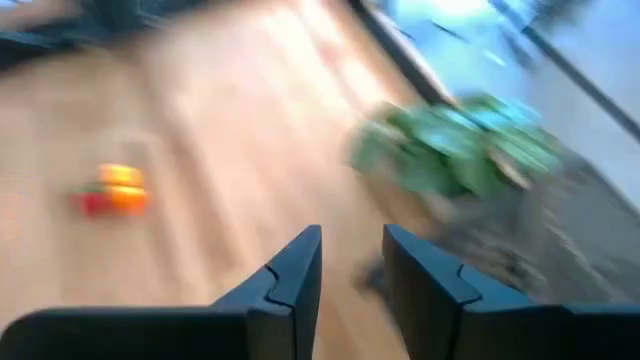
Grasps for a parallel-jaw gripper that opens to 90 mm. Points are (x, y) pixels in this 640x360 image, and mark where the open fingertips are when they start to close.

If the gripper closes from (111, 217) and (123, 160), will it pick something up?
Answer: Yes

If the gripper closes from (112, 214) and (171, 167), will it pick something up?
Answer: No

